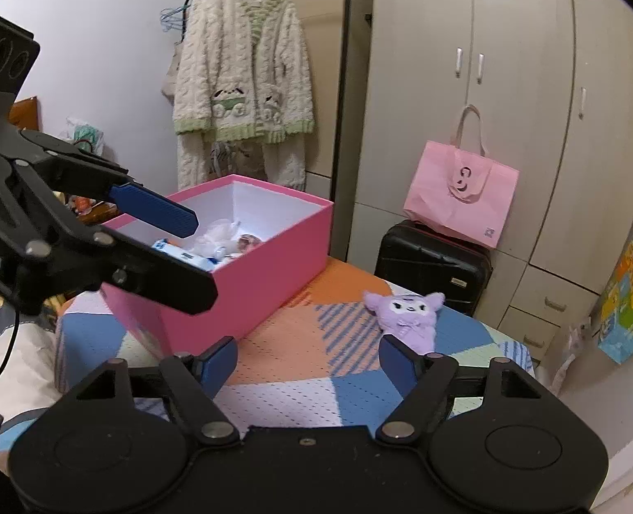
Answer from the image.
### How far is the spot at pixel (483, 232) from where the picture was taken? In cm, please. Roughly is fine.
About 80 cm.

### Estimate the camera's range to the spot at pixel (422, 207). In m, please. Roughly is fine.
About 0.90 m.

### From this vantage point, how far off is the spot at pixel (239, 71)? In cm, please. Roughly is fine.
About 90 cm.

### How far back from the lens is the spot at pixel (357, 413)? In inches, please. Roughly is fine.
About 11 in.

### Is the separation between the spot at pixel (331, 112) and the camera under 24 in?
Nope.

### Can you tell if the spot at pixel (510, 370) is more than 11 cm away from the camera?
Nope.

